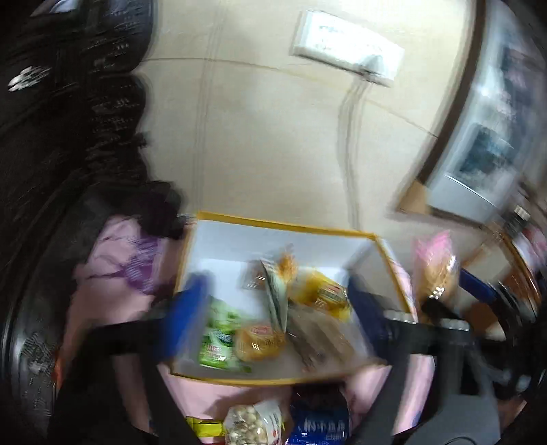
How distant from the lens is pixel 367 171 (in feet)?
1.37

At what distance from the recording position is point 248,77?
0.914ft

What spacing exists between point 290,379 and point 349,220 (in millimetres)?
426

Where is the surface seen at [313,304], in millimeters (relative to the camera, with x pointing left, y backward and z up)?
(-68, -331, -146)

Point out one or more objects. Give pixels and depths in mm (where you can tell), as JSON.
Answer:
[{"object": "blue pack", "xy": [318, 427]}, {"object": "orange bun pack", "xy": [261, 342], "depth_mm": 247}, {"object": "nut bag", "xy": [249, 424]}, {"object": "yellow pack", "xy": [202, 426]}]

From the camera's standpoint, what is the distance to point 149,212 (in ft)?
1.10

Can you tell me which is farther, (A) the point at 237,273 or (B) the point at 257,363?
(A) the point at 237,273

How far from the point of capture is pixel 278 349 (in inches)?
9.88

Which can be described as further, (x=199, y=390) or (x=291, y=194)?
(x=291, y=194)

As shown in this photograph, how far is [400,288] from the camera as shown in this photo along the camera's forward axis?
27.8 centimetres

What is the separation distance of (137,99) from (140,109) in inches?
0.60

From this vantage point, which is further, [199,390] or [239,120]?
[239,120]

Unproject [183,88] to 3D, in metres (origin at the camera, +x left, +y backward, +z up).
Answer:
(0.148, -0.276, 0.213)

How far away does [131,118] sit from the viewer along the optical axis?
22.5 cm

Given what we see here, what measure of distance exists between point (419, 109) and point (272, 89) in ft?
0.99

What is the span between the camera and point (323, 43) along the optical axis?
9.39 inches

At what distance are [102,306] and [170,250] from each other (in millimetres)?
178

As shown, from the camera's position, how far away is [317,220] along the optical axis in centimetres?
50.5
